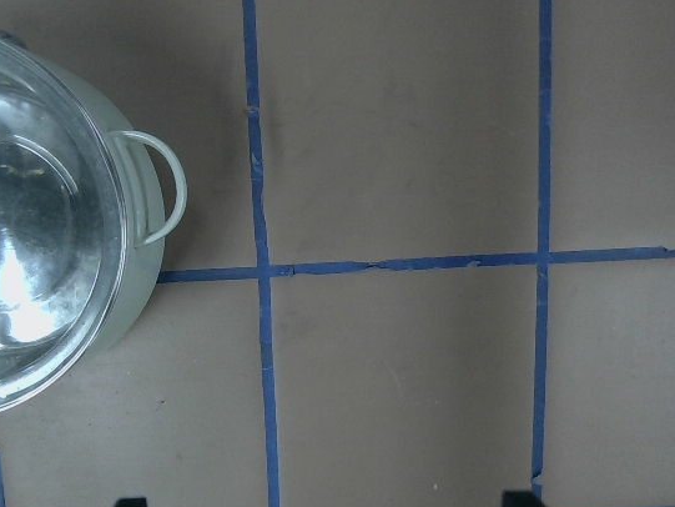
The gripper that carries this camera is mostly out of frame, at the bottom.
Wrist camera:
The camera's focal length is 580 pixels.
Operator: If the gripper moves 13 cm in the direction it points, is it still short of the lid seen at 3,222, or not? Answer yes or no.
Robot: Yes.
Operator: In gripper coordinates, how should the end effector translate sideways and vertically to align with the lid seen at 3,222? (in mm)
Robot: Left by 220 mm, then up by 82 mm.
